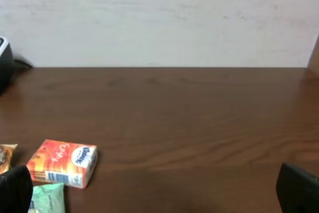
how far do the fingers have to go forward to get to the orange box at (62, 163)
Answer in metres. 0.160 m.
How far up or down in the gripper frame must the TCP shift to be aligned with the mint pack at (49, 208) (metres)? Down by 0.128 m.
Which direction, left or right, aligns the end effector with the orange box at (62, 163)? Left.
